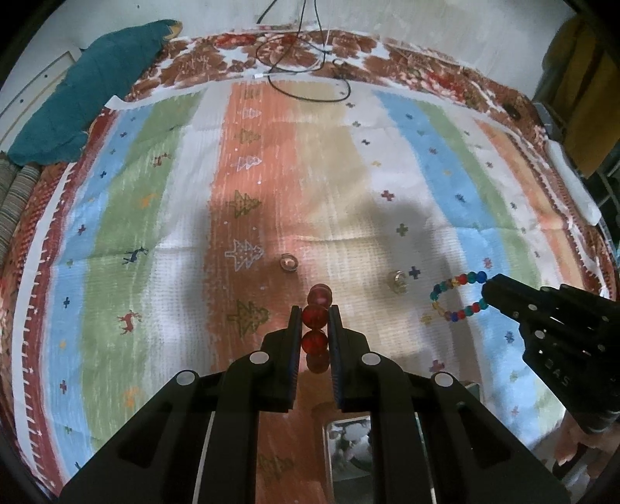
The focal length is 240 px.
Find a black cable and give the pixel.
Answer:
[312,99]

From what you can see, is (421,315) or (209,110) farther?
(209,110)

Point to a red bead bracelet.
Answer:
(319, 314)

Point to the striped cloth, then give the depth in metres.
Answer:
(155, 233), 0.237 metres

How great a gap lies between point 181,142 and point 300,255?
0.889 ft

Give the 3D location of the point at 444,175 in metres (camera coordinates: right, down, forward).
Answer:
(0.221, -0.137, 0.346)

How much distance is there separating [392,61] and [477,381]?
32.42 inches

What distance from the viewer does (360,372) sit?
72 millimetres

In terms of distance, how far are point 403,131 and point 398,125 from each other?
0.022m

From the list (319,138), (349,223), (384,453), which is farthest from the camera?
(319,138)

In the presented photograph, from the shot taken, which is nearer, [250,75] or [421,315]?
[421,315]

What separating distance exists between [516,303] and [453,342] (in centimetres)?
13.6

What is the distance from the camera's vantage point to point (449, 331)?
0.234 meters

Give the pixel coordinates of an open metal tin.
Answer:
(349,450)

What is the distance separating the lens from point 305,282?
0.241m

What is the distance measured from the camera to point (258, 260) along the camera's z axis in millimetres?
243

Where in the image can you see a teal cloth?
[93, 85]

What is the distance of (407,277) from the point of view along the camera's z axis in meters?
0.258

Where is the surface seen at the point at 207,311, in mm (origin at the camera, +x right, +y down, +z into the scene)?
(-102, 54, 209)

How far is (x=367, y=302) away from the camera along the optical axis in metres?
0.241

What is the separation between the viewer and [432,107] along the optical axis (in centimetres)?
47.3

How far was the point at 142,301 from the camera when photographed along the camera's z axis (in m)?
0.201
